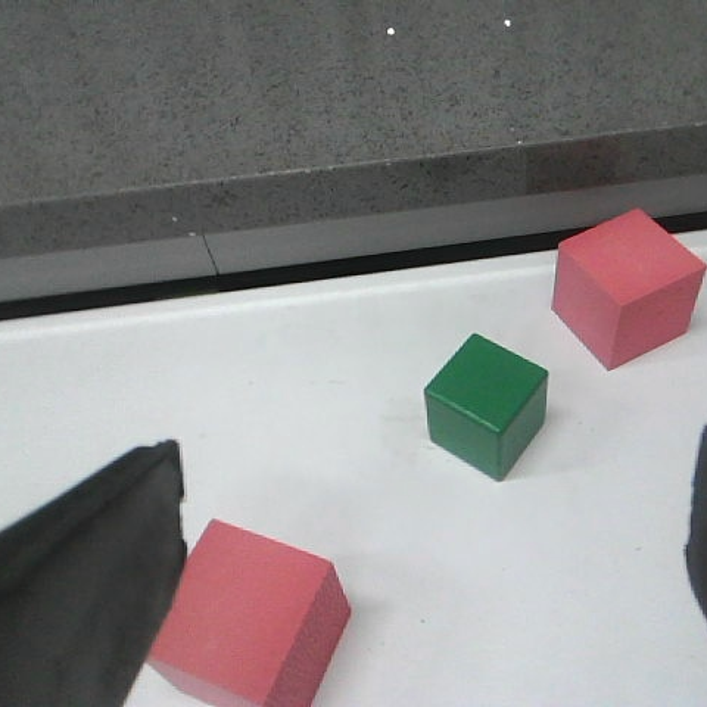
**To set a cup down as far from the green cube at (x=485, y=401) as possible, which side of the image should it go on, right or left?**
Left

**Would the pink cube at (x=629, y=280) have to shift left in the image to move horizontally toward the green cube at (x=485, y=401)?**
Yes

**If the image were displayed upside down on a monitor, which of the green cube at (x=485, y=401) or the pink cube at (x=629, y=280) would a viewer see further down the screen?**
The pink cube

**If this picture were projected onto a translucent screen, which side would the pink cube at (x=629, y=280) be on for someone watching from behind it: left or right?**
Left

